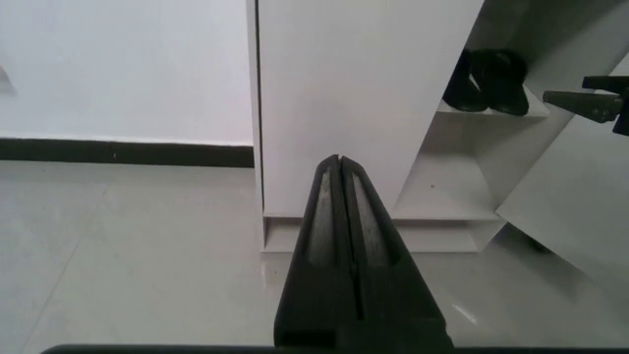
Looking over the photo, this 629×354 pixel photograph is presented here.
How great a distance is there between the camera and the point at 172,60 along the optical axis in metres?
0.69

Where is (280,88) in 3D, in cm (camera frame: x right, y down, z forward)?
(-4.4, -12.7, 43.9)

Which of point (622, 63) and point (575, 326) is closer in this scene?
point (622, 63)

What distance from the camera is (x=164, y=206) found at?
2.601 feet

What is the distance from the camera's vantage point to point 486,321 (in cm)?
71.0

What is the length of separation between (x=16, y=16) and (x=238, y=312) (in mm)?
728

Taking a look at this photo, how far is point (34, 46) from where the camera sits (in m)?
0.66

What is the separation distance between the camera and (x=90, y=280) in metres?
0.66

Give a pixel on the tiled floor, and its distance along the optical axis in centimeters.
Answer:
(129, 245), 72.0 centimeters

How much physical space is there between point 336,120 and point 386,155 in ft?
0.39

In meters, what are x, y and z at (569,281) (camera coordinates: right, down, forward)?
(0.647, 0.253, 0.795)

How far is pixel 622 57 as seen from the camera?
45.3 cm

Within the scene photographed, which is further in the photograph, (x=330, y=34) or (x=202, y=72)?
(x=202, y=72)

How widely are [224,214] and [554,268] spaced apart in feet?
2.79

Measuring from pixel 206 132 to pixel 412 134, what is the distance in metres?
0.53

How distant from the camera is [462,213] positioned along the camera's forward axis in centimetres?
71.0

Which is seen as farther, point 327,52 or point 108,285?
point 108,285

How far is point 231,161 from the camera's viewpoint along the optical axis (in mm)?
876
